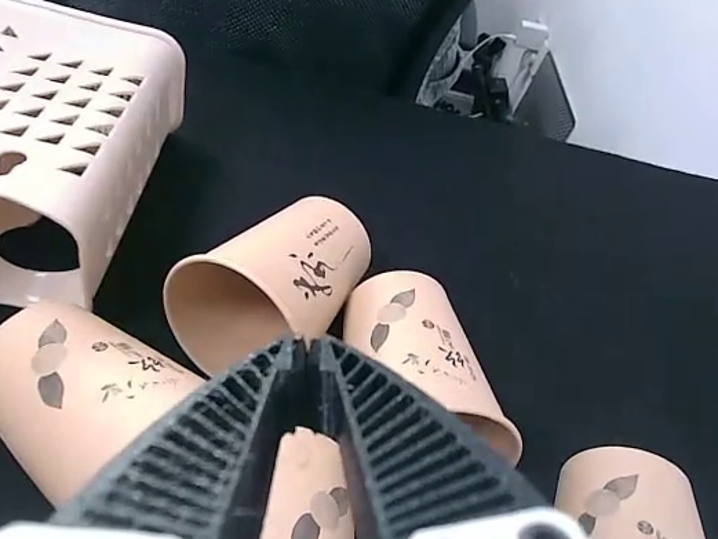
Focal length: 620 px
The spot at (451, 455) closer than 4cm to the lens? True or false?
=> False
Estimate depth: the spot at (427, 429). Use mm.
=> 101mm
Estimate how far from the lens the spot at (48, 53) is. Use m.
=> 0.310m
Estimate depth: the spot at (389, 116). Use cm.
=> 42.8cm
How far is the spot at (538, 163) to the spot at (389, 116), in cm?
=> 10.6cm
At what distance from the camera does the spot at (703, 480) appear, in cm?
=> 29.7cm
